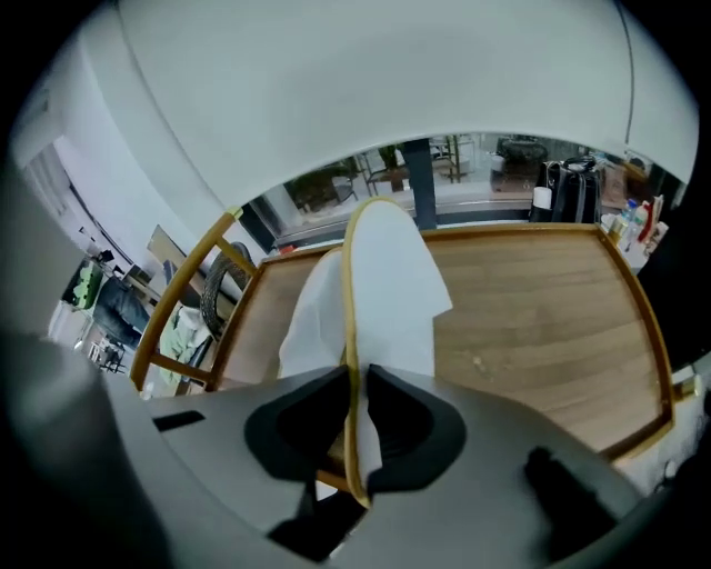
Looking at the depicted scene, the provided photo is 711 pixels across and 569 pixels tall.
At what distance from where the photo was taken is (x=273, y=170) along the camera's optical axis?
1.718 feet

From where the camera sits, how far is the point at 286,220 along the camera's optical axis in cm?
111.5

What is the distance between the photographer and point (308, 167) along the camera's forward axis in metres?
0.504

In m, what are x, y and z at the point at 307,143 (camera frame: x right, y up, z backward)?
(-0.164, 0.459, -0.437)

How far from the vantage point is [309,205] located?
1254mm

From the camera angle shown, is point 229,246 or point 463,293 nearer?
point 463,293

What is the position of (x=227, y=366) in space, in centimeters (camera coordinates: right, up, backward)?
(-22.9, -14.2, -23.4)

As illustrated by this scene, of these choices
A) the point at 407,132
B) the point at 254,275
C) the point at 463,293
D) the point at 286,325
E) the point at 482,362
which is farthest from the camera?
the point at 407,132

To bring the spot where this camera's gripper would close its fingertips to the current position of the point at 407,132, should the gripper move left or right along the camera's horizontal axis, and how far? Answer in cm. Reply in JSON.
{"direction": "right", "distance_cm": 14.7}

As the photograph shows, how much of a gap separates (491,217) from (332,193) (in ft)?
3.370

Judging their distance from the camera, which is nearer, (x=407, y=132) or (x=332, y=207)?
(x=407, y=132)

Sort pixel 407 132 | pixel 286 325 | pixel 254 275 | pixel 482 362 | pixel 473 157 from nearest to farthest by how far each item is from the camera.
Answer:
1. pixel 482 362
2. pixel 286 325
3. pixel 254 275
4. pixel 407 132
5. pixel 473 157

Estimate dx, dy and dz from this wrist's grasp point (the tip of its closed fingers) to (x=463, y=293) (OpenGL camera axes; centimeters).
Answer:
(12.9, 4.3, -6.8)

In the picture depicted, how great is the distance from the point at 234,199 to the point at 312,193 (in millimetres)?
660

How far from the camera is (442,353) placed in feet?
0.491

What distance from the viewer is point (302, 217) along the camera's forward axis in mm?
1229

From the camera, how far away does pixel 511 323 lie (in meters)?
0.136

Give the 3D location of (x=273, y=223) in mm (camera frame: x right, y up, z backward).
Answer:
(-556, 408, -1010)

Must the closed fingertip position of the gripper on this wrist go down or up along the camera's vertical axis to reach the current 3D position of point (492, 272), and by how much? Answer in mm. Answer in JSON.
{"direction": "up", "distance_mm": 68}

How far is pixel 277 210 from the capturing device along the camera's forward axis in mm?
1031

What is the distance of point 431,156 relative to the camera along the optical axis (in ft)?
1.435

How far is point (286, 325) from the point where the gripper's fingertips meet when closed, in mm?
167

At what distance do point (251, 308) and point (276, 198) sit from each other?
103.5cm

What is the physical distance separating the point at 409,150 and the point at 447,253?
45.3 cm

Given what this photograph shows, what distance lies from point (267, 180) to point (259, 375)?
68.8 centimetres

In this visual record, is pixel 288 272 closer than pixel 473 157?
Yes

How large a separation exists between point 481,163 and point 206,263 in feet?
5.282
